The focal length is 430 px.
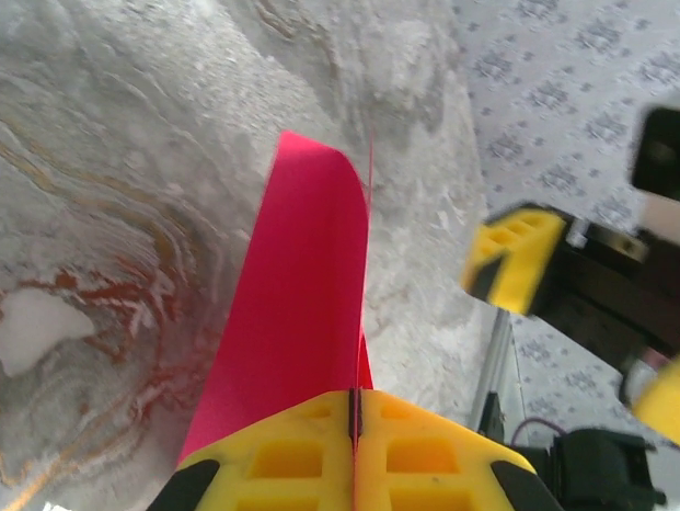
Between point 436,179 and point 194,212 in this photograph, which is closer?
point 194,212

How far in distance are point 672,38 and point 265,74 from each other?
564mm

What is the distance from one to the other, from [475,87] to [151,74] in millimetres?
574

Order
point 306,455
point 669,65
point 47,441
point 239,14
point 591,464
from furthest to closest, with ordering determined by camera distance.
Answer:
1. point 669,65
2. point 591,464
3. point 239,14
4. point 47,441
5. point 306,455

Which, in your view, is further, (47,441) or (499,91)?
(499,91)

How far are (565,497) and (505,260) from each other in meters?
0.308

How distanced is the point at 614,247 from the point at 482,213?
0.376 meters

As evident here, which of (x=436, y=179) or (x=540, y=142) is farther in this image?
(x=540, y=142)

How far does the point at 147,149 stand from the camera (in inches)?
5.26

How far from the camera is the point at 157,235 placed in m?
0.134

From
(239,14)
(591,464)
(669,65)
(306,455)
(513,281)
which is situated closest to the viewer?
(306,455)

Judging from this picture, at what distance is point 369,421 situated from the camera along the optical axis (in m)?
0.074

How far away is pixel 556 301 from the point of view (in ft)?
0.787

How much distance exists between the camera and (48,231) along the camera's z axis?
0.107m

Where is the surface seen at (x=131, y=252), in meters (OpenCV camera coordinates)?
(-0.061, -0.001, 0.126)

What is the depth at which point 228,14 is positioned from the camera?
171 millimetres

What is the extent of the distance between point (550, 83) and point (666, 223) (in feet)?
1.499

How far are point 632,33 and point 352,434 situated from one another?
2.130ft

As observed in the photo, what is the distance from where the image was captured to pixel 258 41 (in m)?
0.188

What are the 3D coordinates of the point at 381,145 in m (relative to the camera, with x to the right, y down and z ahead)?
(0.029, -0.077, 0.299)

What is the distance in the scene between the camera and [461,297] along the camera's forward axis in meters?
0.453

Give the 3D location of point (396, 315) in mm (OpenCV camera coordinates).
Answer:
(39, 41, 295)

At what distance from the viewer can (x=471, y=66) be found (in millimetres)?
609
